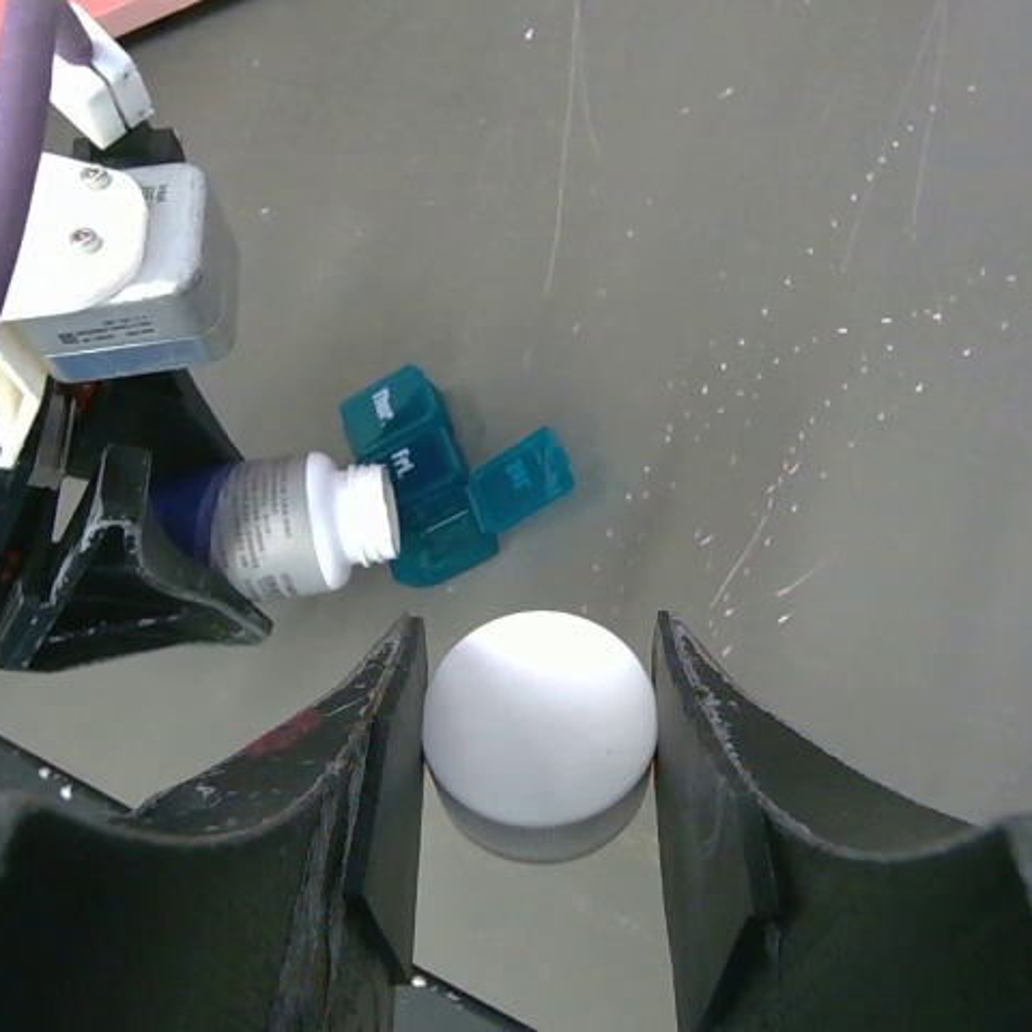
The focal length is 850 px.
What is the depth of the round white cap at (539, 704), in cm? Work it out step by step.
Physical size ≈ 4.0 cm
Edge pixels: (539, 611), (539, 861)
Apparent size = 861 − 611 = 250 px
Depth = focal length × physical size / apparent size = 850 × 4.0 / 250 = 13.6 cm
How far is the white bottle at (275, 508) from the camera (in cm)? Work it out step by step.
Physical size ≈ 4.7 cm
Edge pixels: (270, 461), (285, 595)
Apparent size = √((285 − 270)² + (595 − 461)²) = 135 px
Depth = focal length × physical size / apparent size = 850 × 4.7 / 135 = 29.6 cm
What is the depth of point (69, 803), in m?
0.364
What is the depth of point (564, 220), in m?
0.374
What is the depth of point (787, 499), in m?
0.306
